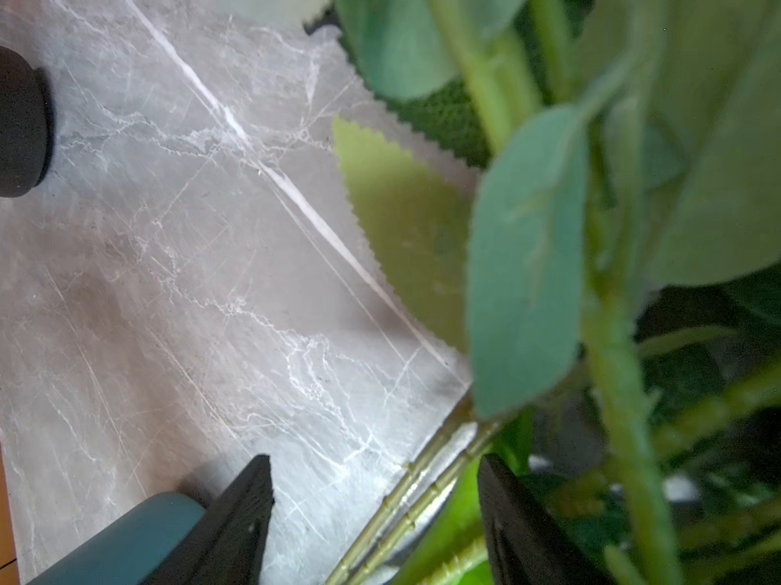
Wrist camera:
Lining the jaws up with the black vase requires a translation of 23.7 cm left and 8.6 cm up.
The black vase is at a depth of 20.7 cm.
